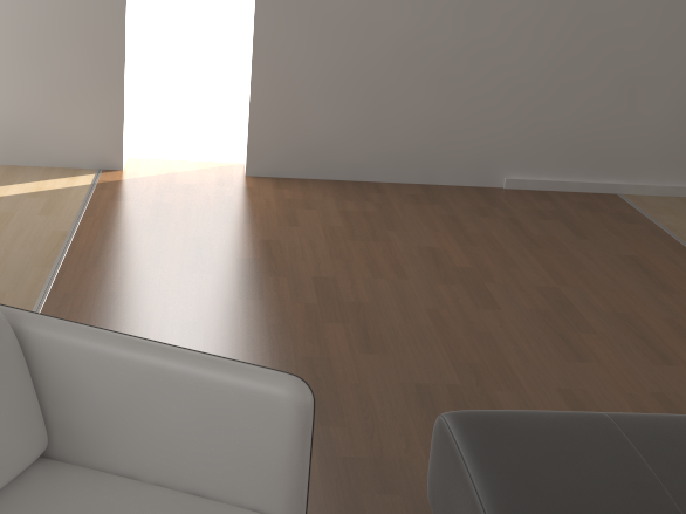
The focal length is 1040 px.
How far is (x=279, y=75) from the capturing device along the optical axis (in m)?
5.74

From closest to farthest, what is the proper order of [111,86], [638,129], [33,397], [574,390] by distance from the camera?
[33,397], [574,390], [111,86], [638,129]

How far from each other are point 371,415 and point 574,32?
3.31m

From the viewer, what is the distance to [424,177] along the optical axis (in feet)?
19.8

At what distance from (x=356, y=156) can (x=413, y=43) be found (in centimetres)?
71

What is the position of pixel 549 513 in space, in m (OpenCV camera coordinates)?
(0.43, 0.53, 2.24)

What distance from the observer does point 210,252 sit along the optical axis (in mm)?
4626

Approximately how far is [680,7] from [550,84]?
2.67 ft

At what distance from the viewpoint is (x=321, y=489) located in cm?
287

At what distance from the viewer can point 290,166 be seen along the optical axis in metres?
5.93

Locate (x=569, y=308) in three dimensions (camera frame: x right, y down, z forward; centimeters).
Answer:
(92, 21, 434)

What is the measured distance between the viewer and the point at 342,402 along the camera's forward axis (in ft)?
11.1

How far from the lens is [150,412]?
6.88ft

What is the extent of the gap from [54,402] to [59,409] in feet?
0.06

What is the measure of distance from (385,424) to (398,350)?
566 millimetres

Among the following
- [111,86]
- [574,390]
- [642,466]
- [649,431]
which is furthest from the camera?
[111,86]

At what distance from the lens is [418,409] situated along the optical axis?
3.38 m

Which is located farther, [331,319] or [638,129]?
[638,129]

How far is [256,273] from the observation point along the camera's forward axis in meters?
4.42

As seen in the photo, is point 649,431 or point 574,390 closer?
point 649,431

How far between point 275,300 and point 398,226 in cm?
125

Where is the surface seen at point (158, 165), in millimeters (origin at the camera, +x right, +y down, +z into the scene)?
(-1076, -532, 5983)

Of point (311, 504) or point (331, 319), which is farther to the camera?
point (331, 319)
